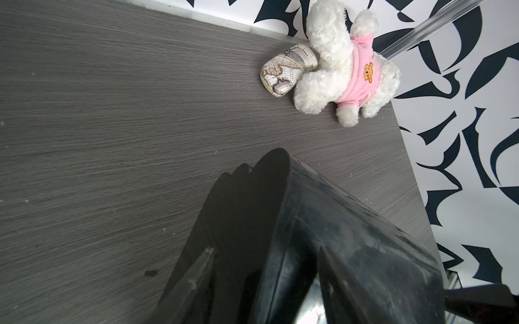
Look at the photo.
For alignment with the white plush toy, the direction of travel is right.
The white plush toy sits 15.1 inches from the camera.
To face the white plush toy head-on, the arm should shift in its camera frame up.
